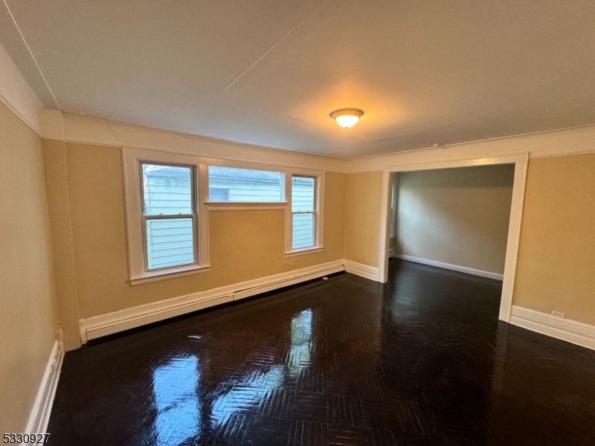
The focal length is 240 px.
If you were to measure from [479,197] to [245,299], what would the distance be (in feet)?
18.5

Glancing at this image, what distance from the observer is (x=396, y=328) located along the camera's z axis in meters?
3.35

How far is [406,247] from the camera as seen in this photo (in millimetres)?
7090

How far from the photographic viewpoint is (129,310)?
3.18 m

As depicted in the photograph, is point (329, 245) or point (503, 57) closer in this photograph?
point (503, 57)

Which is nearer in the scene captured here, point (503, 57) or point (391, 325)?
point (503, 57)

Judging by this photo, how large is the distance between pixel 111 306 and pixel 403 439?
3.40m

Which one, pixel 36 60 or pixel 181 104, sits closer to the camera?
pixel 36 60

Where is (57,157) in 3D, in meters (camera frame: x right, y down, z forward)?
(-2.52, -0.69, 2.56)

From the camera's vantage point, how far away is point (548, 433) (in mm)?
1866

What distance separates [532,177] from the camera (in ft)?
10.8

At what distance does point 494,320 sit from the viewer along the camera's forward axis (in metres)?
3.62

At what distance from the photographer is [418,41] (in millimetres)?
1331

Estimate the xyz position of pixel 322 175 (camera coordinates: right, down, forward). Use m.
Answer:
(0.53, -1.01, 5.21)

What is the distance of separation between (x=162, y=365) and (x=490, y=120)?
14.3 feet

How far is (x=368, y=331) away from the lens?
10.7 ft

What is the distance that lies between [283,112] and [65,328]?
3.39 metres

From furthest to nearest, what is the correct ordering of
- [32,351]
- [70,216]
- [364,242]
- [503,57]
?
[364,242], [70,216], [32,351], [503,57]

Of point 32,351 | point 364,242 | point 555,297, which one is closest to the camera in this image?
point 32,351

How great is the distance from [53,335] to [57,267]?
69cm

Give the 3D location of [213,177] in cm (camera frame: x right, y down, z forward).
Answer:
(-131, -71, 379)

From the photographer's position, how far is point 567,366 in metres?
2.65

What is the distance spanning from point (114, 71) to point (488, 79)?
265 cm
